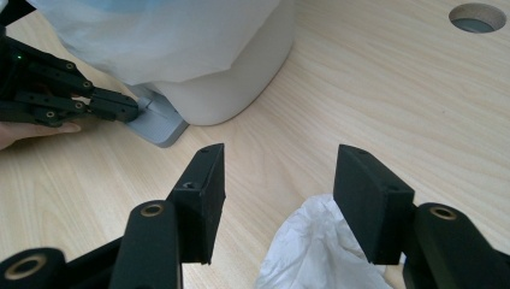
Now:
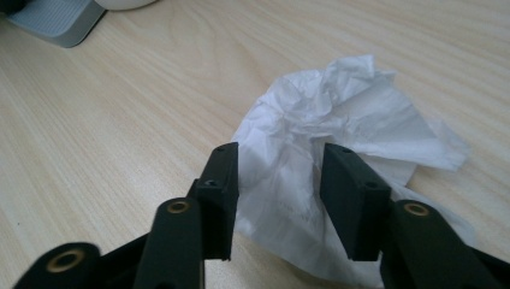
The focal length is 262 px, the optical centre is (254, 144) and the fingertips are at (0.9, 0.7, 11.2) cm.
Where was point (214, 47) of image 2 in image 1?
[263, 161]
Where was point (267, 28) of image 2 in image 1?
[299, 152]
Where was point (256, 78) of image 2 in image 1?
[292, 190]
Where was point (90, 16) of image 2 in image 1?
[180, 128]
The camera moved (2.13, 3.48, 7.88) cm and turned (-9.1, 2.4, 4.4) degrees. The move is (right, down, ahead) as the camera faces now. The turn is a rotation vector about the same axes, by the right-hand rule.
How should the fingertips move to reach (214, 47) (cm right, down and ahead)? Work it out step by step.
Match in image 1: (263, 161)
Lens distortion: small
With the camera's turn undone = (263, 161) rotated by (9.1, -2.4, -4.4) degrees = (252, 119)
Disparity in y = 119 - 47 = 72 px
Pixels from centre = 119 - 144 = -25 px
Depth = (focal length * move down - pixels from centre * move ahead) / disparity = (262 * 3.48 - (-25) * 7.88) / 72 = (911.76 - (-197)) / 72 = 1108.76 / 72 = 15.4 cm
Right of the camera = (x - centre x) * depth / focal length = (214 - 254) * 15.4 / 262 = -2.4 cm
Down from the camera = (y - centre y) * depth / focal length = (47 - 144) * 15.4 / 262 = -5.7 cm
From the fingertips = (right, down, depth) - fingertips = (-2.4, -5.7, 15.4) - (0.9, 0.7, 11.2) = (-3.3, -6.4, 4.2) cm
If I closed now, would that point be between the fingertips? no
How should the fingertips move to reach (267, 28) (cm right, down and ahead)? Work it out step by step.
Match in image 1: (299, 152)
Lens distortion: small
With the camera's turn undone = (299, 152) rotated by (9.1, -2.4, -4.4) degrees = (287, 107)
Disparity in y = 107 - 28 = 79 px
Pixels from centre = 107 - 144 = -37 px
Depth = (focal length * move down - pixels from centre * move ahead) / disparity = (262 * 3.48 - (-37) * 7.88) / 79 = (911.76 - (-291.56)) / 79 = 1203.32 / 79 = 15.2 cm
Right of the camera = (x - centre x) * depth / focal length = (267 - 254) * 15.2 / 262 = 0.8 cm
Down from the camera = (y - centre y) * depth / focal length = (28 - 144) * 15.2 / 262 = -6.7 cm
From the fingertips = (right, down, depth) - fingertips = (0.8, -6.7, 15.2) - (0.9, 0.7, 11.2) = (-0.1, -7.4, 4.0) cm
If I closed now, would that point be between the fingertips? no
